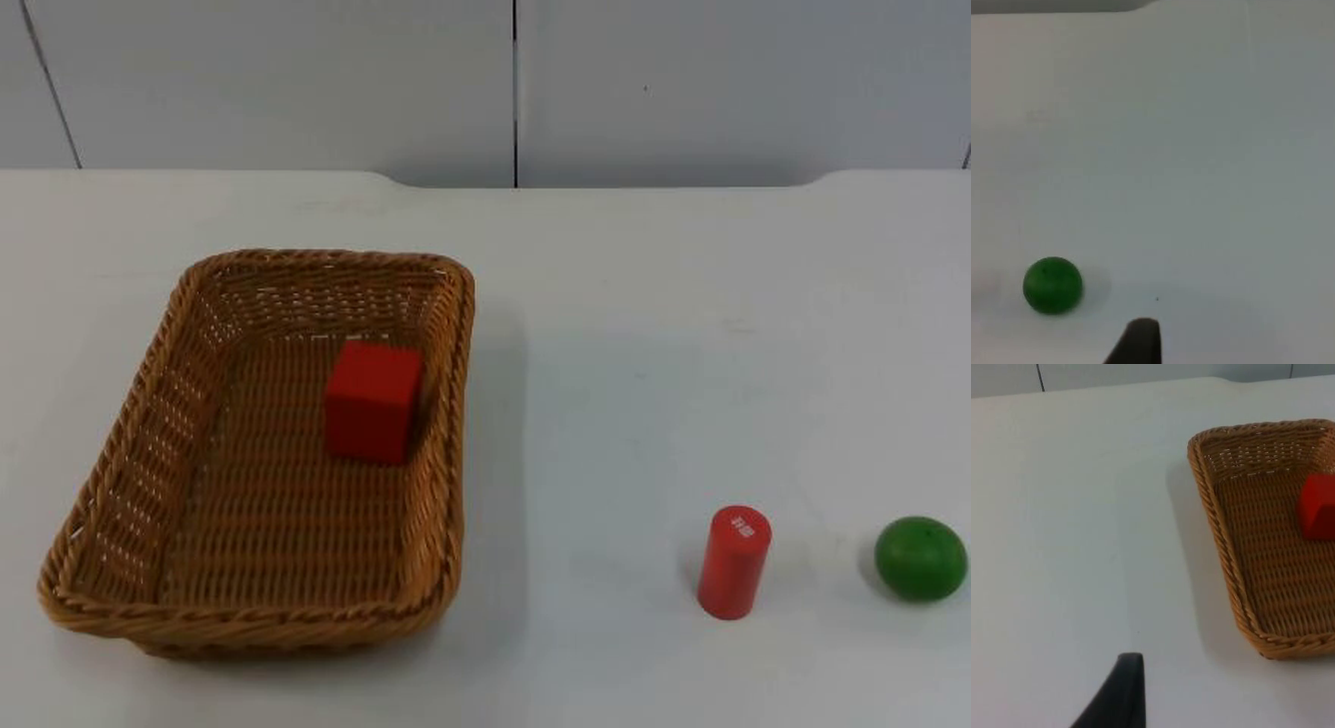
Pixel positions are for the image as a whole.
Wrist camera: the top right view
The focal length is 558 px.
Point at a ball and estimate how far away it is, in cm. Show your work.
Pixel: (1053, 285)
Opposite edges: (1022, 285), (1083, 285)
Apparent span = 1083 - 1022 = 61 px
Actual span ≈ 4.4 cm
Distance = focal length · actual span / apparent span = 558 · 4.4 / 61 = 40.2 cm
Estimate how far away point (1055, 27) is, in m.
0.698
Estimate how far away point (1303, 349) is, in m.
0.414
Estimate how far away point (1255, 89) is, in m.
0.614
